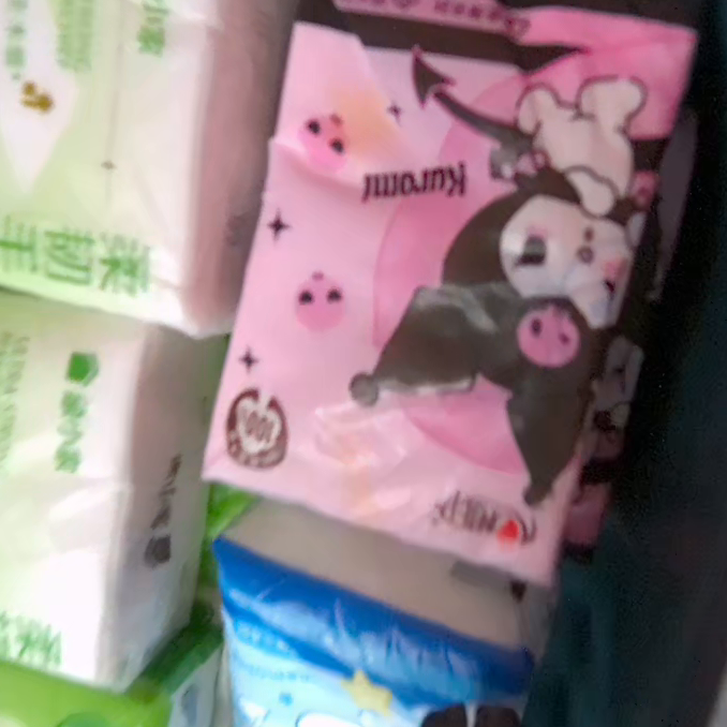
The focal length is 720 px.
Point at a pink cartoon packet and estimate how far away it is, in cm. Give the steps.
Location: (481, 80)
Edges: (261, 219), (628, 289)
Span in the image = √((628 - 261)² + (289 - 219)²) = 374 px
Real span ≈ 4.7 cm
Depth = focal length · real span / span in the image = 720 · 4.7 / 374 = 9.0 cm
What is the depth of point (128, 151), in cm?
9.2
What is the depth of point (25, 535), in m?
0.102
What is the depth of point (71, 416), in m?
0.099
